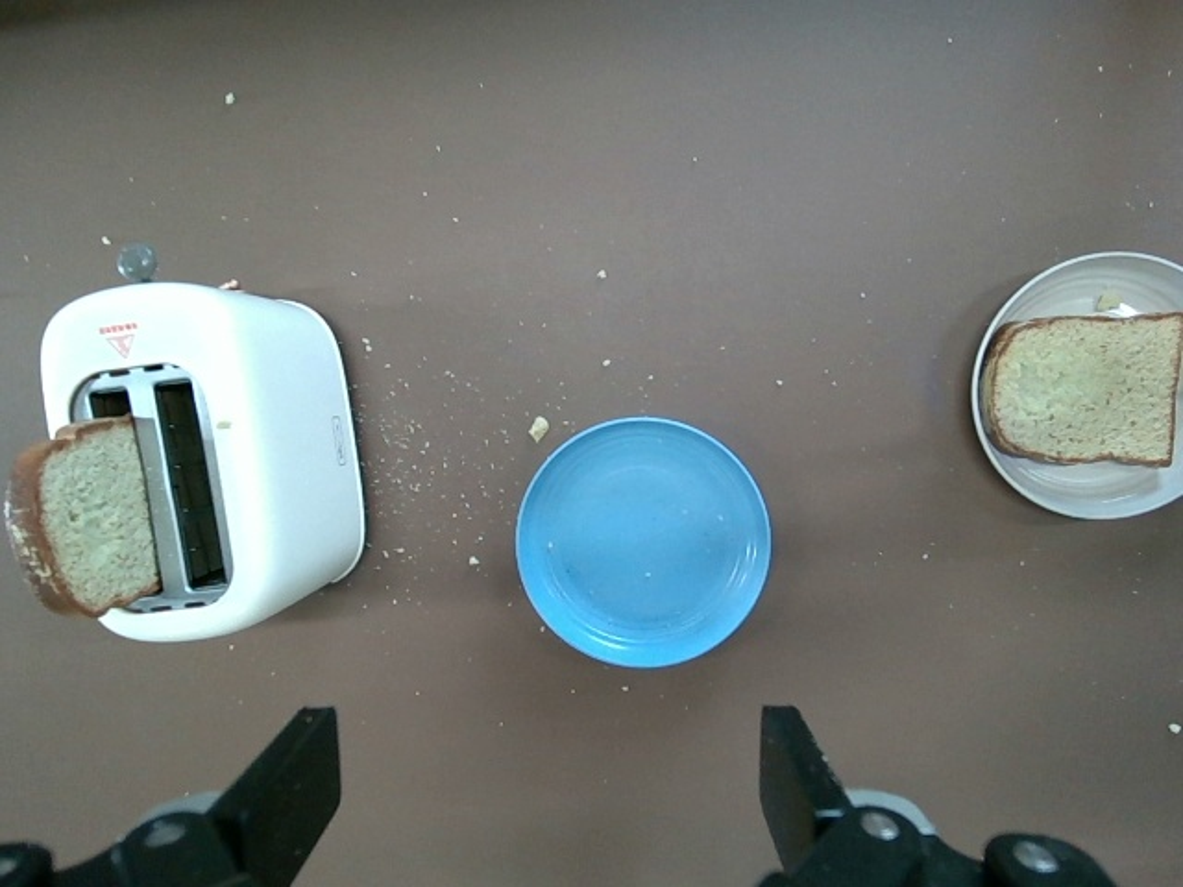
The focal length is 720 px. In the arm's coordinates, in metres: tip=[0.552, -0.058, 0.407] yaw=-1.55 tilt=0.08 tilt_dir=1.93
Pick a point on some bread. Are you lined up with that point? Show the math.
Bread: pixel (76, 503)
Where the gripper would land: (623, 471)
Error right in the picture ≈ -0.288 m
Error up in the picture ≈ 0.014 m (as if seen from straight overhead; perspective puts the point's pixel below the landing spot)
Picture right, in the arm's axes = (cos(yaw), sin(yaw)) = (cos(-1.55), sin(-1.55)) = (0.021, -1.000)
Picture up, in the arm's axes = (-sin(yaw), cos(yaw)) = (1.000, 0.021)
Move = error right * picture right + error up * picture up = -0.288 * (0.021, -1.000) + 0.014 * (1.000, 0.021) = (0.008, 0.288) m
Goal = tip + move = (0.552, -0.058) + (0.008, 0.288) = (0.560, 0.230) m
Length of the move = sqrt(0.008^2 + 0.288^2) = 0.288 m
Lined up (within 0.02 m)? 0.288 >= 0.02, so no
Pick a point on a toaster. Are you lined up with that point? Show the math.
Toaster: pixel (228, 377)
Where the gripper would land: (623, 471)
Error right in the picture ≈ -0.226 m
Error up in the picture ≈ 0.080 m
Picture right, in the arm's axes = (cos(yaw), sin(yaw)) = (cos(-1.55), sin(-1.55)) = (0.021, -1.000)
Picture up, in the arm's axes = (-sin(yaw), cos(yaw)) = (1.000, 0.021)
Move = error right * picture right + error up * picture up = -0.226 * (0.021, -1.000) + 0.080 * (1.000, 0.021) = (0.075, 0.228) m
Goal = tip + move = (0.552, -0.058) + (0.075, 0.228) = (0.627, 0.170) m
Length of the move = sqrt(0.075^2 + 0.228^2) = 0.240 m
Lined up (within 0.02 m)? 0.240 >= 0.02, so no
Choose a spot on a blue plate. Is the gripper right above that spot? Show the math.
Blue plate: pixel (642, 522)
Where the gripper would land: (623, 471)
Error right in the picture ≈ 0.015 m
Error up in the picture ≈ -0.041 m
Picture right, in the arm's axes = (cos(yaw), sin(yaw)) = (cos(-1.55), sin(-1.55)) = (0.021, -1.000)
Picture up, in the arm's axes = (-sin(yaw), cos(yaw)) = (1.000, 0.021)
Move = error right * picture right + error up * picture up = 0.015 * (0.021, -1.000) + (-0.041) * (1.000, 0.021) = (-0.041, -0.016) m
Goal = tip + move = (0.552, -0.058) + (-0.041, -0.016) = (0.511, -0.074) m
Length of the move = sqrt((-0.041)^2 + (-0.016)^2) = 0.044 m
Lined up (within 0.02 m)? 0.044 >= 0.02, so no
